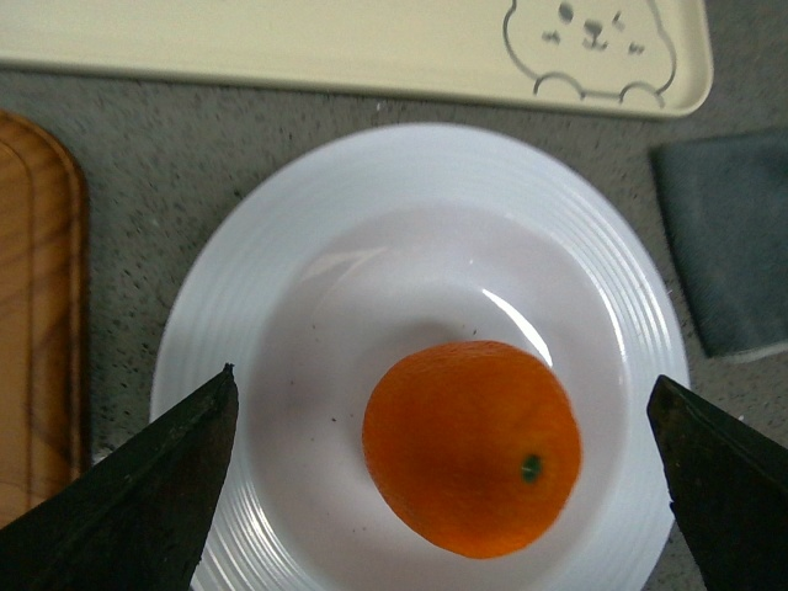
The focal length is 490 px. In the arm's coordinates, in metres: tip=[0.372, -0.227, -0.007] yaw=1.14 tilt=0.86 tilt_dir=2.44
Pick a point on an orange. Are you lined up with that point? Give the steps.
Orange: pixel (472, 436)
Where the gripper would land if lowered vertically: (357, 414)
Error right in the image ~ 0.024 m
Error up in the image ~ -0.008 m
Image right, in the arm's axes = (cos(yaw), sin(yaw)) = (cos(1.14), sin(1.14)) = (0.418, 0.909)
Image up, in the arm's axes = (-sin(yaw), cos(yaw)) = (-0.909, 0.418)
Move = error right * image right + error up * image up = 0.024 * (0.418, 0.909) + (-0.008) * (-0.909, 0.418) = (0.017, 0.018) m
New position = tip + move = (0.372, -0.227) + (0.017, 0.018) = (0.389, -0.209) m
Distance to move = sqrt(0.017**2 + 0.018**2) = 0.025 m
Lined up (within 0.02 m)? 0.025 >= 0.02, so no
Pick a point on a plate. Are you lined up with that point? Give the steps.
Plate: pixel (403, 239)
Where the gripper would land if lowered vertically: (357, 414)
Error right in the image ~ 0.019 m
Error up in the image ~ 0.071 m
Image right, in the arm's axes = (cos(yaw), sin(yaw)) = (cos(1.14), sin(1.14)) = (0.418, 0.909)
Image up, in the arm's axes = (-sin(yaw), cos(yaw)) = (-0.909, 0.418)
Move = error right * image right + error up * image up = 0.019 * (0.418, 0.909) + 0.071 * (-0.909, 0.418) = (-0.057, 0.047) m
New position = tip + move = (0.372, -0.227) + (-0.057, 0.047) = (0.315, -0.180) m
Distance to move = sqrt((-0.057)**2 + 0.047**2) = 0.074 m
Lined up (within 0.02 m)? 0.074 >= 0.02, so no
